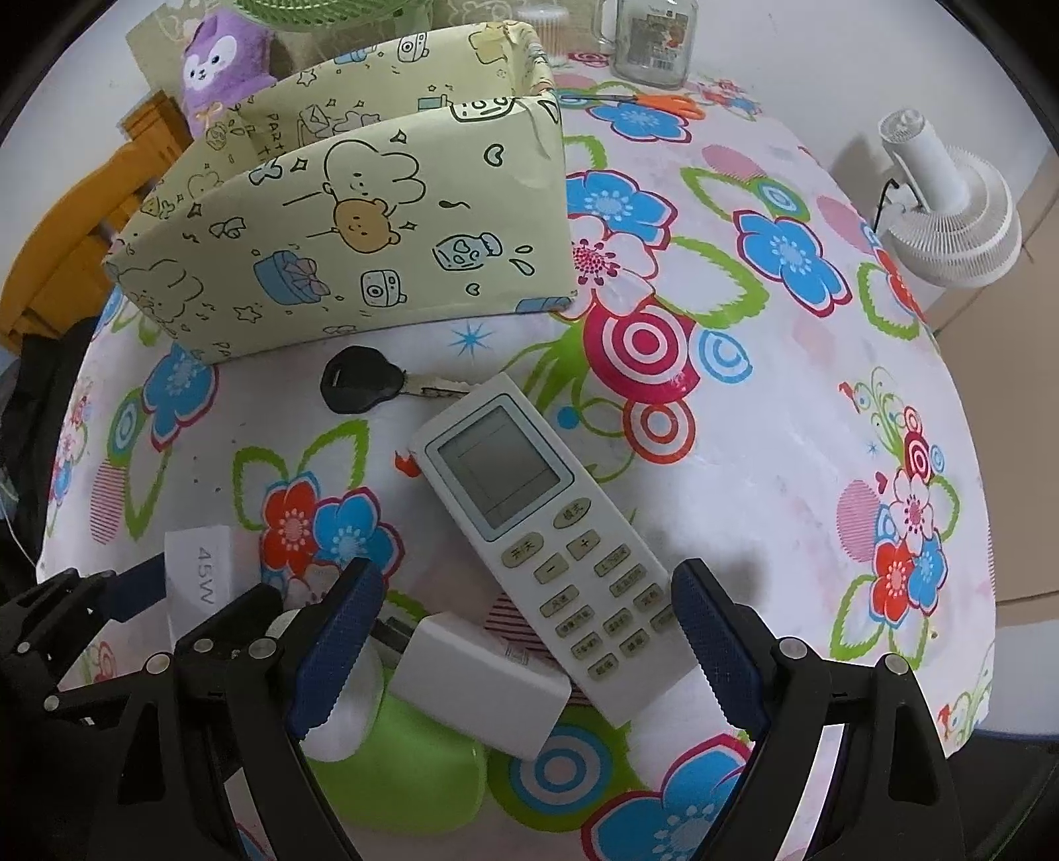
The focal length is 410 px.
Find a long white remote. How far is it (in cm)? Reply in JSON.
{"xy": [537, 524], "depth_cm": 12.5}
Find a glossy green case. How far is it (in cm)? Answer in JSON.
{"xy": [411, 769], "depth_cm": 10.7}
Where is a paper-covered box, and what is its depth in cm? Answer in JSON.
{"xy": [371, 226], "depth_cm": 11.0}
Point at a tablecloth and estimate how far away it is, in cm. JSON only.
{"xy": [795, 431], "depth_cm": 14.9}
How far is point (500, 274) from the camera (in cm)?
13.9
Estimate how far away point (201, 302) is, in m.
0.124
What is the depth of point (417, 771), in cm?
10.7
